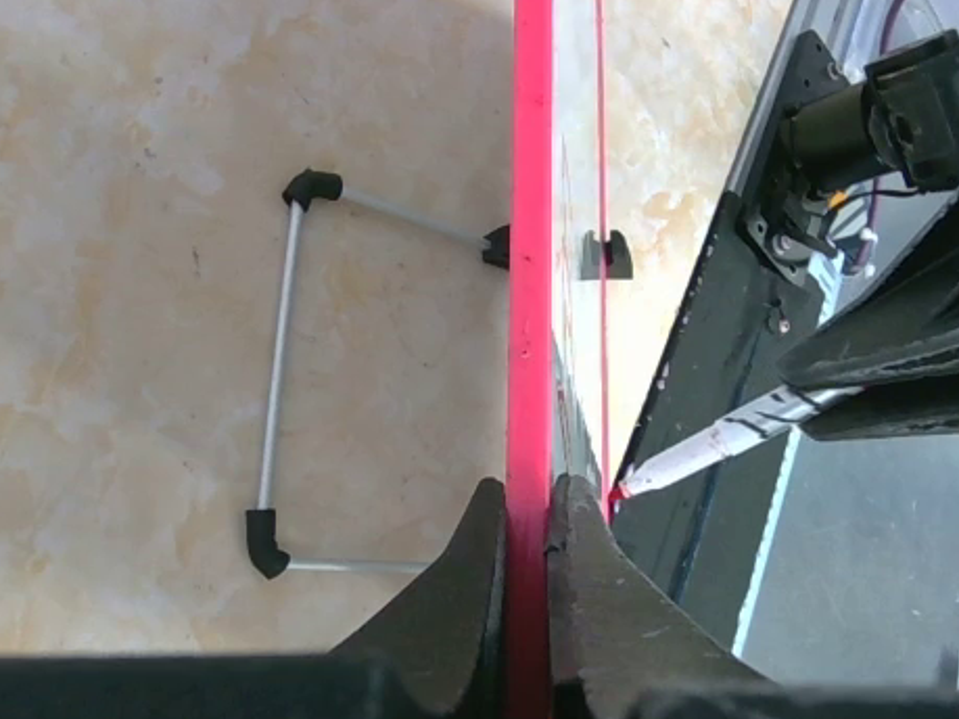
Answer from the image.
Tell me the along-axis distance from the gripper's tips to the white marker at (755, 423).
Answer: 2.1 inches
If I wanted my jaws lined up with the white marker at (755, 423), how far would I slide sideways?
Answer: Right 2.1 inches
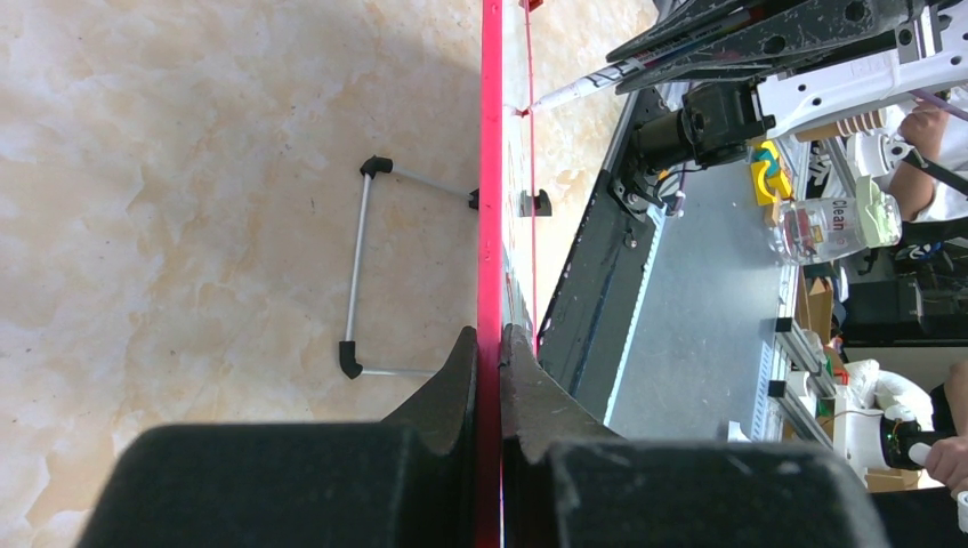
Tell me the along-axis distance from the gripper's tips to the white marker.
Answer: 6.6 inches
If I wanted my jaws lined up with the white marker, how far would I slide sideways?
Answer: Right 2.3 inches
